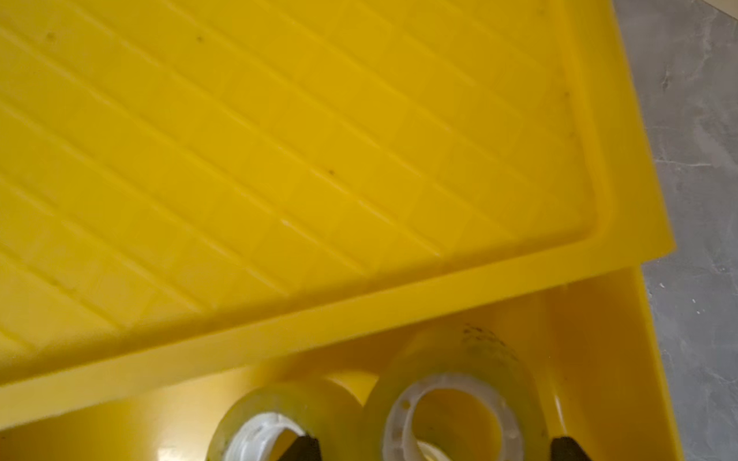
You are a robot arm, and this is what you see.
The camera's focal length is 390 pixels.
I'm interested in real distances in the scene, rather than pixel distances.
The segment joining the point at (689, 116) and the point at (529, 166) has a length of 33 cm.
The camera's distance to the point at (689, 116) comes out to 28 cm.
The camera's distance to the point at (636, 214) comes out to 6 cm.
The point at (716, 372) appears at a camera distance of 26 cm.
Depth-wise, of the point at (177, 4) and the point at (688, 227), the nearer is the point at (177, 4).
